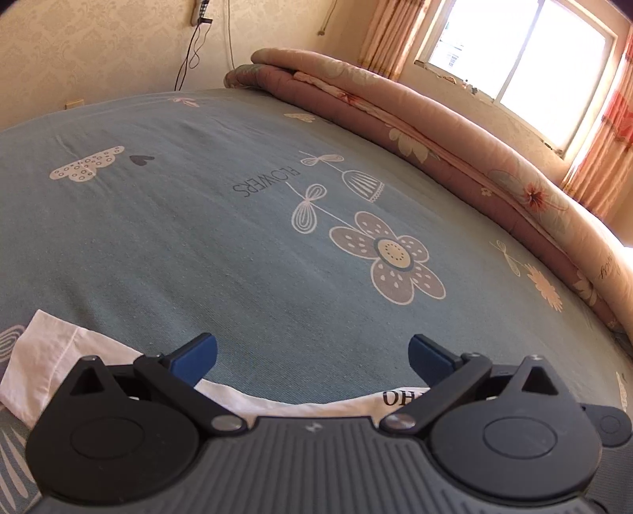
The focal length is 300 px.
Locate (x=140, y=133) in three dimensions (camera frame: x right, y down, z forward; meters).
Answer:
(-0.310, -0.240, 0.424)

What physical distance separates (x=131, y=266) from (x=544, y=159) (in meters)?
2.516

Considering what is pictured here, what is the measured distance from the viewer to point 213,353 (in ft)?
0.431

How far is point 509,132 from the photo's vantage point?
1.701 meters

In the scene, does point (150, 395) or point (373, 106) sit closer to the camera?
point (150, 395)

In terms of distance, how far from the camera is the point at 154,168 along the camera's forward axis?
35.8 cm

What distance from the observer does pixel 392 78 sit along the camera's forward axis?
186.6cm

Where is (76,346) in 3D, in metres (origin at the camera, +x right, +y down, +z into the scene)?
(-0.178, 0.060, 0.162)

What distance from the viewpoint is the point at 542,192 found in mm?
602

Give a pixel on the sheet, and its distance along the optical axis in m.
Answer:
[198,237], 0.294 m

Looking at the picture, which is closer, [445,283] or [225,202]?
[225,202]

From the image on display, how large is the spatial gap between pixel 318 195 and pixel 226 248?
0.197 metres

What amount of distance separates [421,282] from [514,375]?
0.313m

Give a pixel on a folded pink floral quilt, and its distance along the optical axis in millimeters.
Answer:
(455, 134), 680 millimeters

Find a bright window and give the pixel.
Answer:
(525, 51)

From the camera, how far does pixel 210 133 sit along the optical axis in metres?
0.492

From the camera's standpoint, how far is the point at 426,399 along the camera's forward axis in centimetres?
6.9

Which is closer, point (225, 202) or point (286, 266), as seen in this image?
point (286, 266)

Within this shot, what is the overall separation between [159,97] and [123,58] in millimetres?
652

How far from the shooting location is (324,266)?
32.9 centimetres
